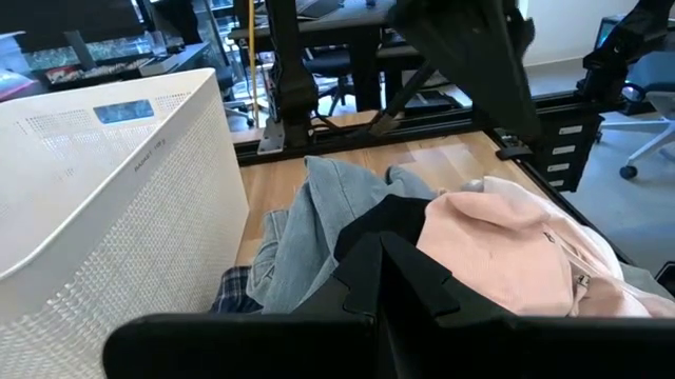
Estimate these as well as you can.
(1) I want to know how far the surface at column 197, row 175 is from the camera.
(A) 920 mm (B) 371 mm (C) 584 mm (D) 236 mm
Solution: (B) 371 mm
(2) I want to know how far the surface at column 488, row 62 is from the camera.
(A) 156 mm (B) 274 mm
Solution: (A) 156 mm
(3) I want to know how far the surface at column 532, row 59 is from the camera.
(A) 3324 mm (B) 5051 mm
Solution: (A) 3324 mm
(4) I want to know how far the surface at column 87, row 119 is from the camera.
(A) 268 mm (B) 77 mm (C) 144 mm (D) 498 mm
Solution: (D) 498 mm
